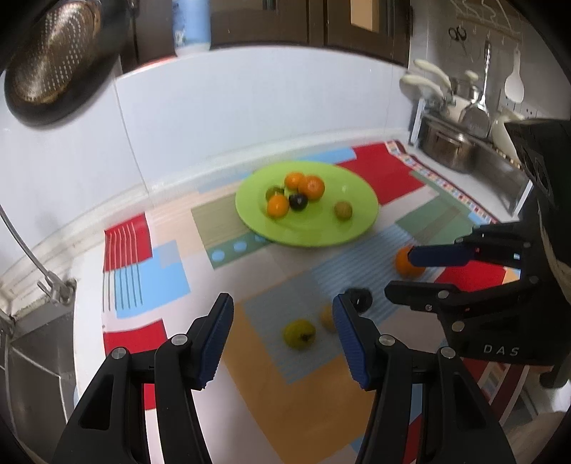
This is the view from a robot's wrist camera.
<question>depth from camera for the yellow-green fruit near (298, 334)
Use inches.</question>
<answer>6.9 inches</answer>
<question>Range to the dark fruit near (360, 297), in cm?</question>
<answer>20.0 centimetres</answer>
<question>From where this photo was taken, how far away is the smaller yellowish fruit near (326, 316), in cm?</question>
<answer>19.3 centimetres</answer>
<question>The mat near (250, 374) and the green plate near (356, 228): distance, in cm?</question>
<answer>21.6 centimetres</answer>
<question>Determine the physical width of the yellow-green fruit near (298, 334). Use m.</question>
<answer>0.030 metres</answer>
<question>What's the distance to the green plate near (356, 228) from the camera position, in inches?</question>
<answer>10.9 inches</answer>
